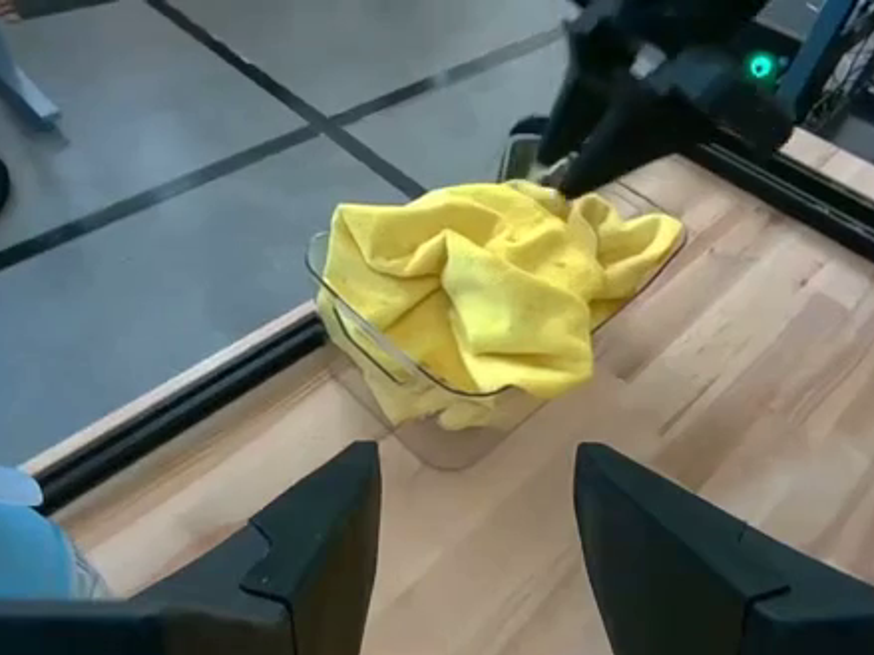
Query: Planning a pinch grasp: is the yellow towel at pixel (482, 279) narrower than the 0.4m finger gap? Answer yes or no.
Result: Yes
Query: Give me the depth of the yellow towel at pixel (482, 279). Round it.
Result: I'd say 41cm.
